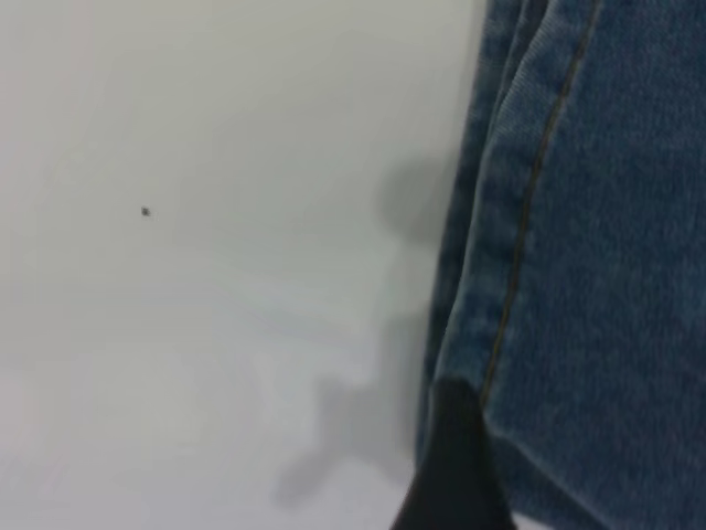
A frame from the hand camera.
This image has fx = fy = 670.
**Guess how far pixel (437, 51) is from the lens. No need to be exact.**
About 21 centimeters.

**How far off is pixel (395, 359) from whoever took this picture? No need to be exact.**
It's about 21 centimeters away.

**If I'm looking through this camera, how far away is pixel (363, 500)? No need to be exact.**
It's about 21 centimeters away.

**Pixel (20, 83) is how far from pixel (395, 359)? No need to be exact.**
The distance is about 17 centimeters.

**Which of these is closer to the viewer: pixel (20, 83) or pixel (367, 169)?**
pixel (367, 169)

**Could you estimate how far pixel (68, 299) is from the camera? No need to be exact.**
Pixel (68, 299) sits about 24 centimeters away.

